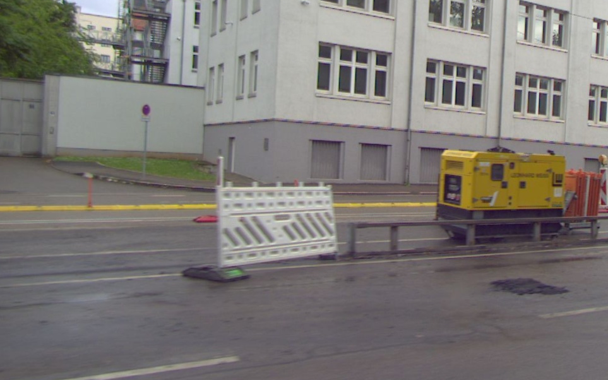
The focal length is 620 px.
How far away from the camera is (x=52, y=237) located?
10.3 meters

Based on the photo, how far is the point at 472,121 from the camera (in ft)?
102

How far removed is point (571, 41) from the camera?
109 ft

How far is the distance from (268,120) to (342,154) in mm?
3645

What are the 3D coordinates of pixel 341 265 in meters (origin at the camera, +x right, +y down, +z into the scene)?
(0.58, 1.04, 9.07)

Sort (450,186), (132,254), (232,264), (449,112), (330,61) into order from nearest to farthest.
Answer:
(232,264) < (132,254) < (450,186) < (330,61) < (449,112)

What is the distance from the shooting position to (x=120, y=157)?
3212 centimetres

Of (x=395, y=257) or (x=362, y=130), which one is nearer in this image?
(x=395, y=257)

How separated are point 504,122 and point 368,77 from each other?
8.33 m

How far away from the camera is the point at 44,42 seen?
50041 mm

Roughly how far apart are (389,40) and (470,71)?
4991mm

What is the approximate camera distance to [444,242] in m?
10.2

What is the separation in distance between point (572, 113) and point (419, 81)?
1060 centimetres

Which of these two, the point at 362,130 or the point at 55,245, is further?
the point at 362,130

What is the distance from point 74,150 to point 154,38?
2645cm

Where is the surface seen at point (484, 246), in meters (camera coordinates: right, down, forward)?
(3.08, 0.94, 10.29)

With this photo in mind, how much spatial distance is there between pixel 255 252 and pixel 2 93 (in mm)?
31614

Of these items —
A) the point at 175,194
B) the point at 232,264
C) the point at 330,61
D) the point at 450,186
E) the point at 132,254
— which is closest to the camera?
the point at 232,264

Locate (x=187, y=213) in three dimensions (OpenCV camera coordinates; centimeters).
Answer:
(-241, 46, 1391)

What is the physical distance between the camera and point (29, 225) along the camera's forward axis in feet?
36.8

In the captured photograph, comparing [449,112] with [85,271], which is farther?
[449,112]

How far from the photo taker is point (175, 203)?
16.2 metres

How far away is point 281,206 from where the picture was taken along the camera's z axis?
872 cm
